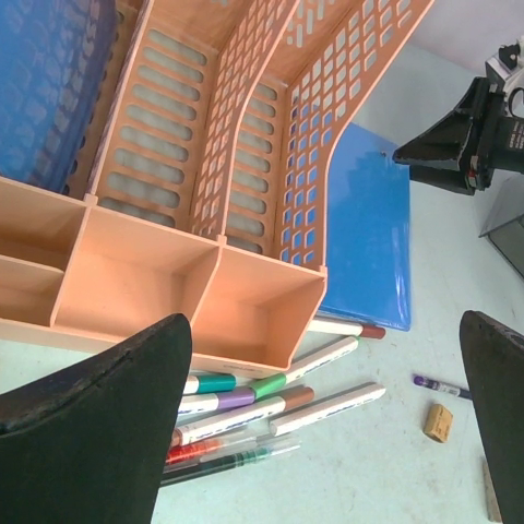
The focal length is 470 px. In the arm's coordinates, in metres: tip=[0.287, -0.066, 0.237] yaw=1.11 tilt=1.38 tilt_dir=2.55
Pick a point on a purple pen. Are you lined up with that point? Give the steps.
Purple pen: pixel (419, 381)
Spot straight below the gripper: (140, 413)
Offset right in the image ≈ 0.268 m
Offset up in the image ≈ 0.053 m
Image right, in the arm's axes = (cos(yaw), sin(yaw)) = (cos(1.11), sin(1.11)) = (0.445, 0.896)
Image up, in the arm's axes = (-sin(yaw), cos(yaw)) = (-0.896, 0.445)
Move = offset right * image right + offset up * image up = 0.268 * (0.445, 0.896) + 0.053 * (-0.896, 0.445) = (0.072, 0.264) m
New position = tip + move = (0.287, -0.066) + (0.072, 0.264) = (0.359, 0.198) m
Distance to move = sqrt(0.072^2 + 0.264^2) = 0.274 m
Lined up (within 0.02 m)? 0.274 >= 0.02, so no
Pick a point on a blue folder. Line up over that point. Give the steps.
Blue folder: pixel (368, 297)
Spot straight below the gripper: (140, 413)
Offset right in the image ≈ 0.203 m
Offset up in the image ≈ 0.129 m
Image right, in the arm's axes = (cos(yaw), sin(yaw)) = (cos(1.11), sin(1.11)) = (0.445, 0.896)
Image up, in the arm's axes = (-sin(yaw), cos(yaw)) = (-0.896, 0.445)
Move = offset right * image right + offset up * image up = 0.203 * (0.445, 0.896) + 0.129 * (-0.896, 0.445) = (-0.025, 0.239) m
New position = tip + move = (0.287, -0.066) + (-0.025, 0.239) = (0.262, 0.173) m
Distance to move = sqrt((-0.025)^2 + 0.239^2) = 0.240 m
Lined up before moving (within 0.02 m)? 0.240 >= 0.02, so no
